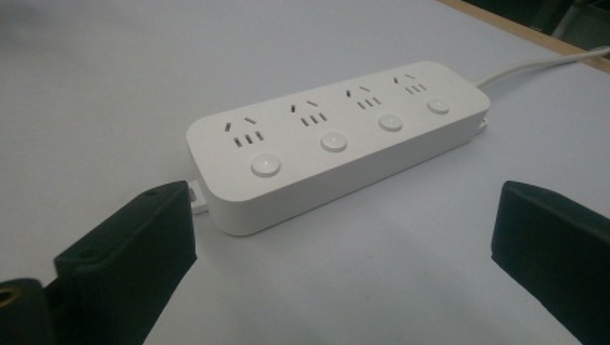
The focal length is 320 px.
checking depth order, the spot at pixel <42, 22> or the spot at pixel <227, 292> nearer the camera?
Answer: spot at pixel <227, 292>
Which is closer: the spot at pixel <111, 248>, the spot at pixel <427, 57>?
Answer: spot at pixel <111, 248>
Need to know if the spot at pixel <94, 234> is further from the camera than the spot at pixel <348, 42>.
Answer: No
What's the z-distance of the spot at pixel <132, 76> from the camera, in metres? Number only.
Answer: 0.256
How far is the spot at pixel <94, 234> to the spot at pixel <111, 248>, in metres? Number only.
Answer: 0.008
